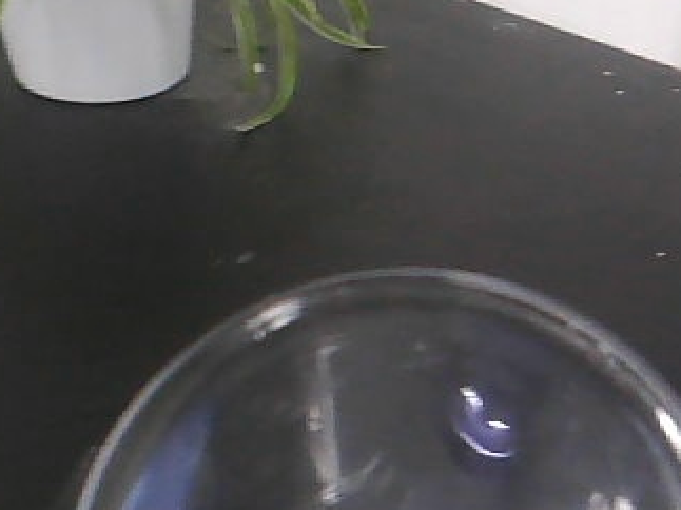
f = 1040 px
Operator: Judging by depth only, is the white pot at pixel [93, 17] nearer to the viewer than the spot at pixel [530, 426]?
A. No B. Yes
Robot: A
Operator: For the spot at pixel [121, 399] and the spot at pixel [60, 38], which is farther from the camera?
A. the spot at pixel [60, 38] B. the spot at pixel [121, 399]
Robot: A
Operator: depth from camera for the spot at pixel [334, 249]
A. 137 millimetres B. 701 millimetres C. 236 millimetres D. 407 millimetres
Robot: B
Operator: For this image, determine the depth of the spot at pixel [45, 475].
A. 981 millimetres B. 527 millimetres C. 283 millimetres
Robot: B
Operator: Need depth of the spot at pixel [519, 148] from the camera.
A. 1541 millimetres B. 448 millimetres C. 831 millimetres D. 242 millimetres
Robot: C
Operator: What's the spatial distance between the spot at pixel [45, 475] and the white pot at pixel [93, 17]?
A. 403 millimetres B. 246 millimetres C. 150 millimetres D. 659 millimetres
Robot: A
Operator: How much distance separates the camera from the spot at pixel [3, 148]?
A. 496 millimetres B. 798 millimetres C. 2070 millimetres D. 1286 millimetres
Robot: B
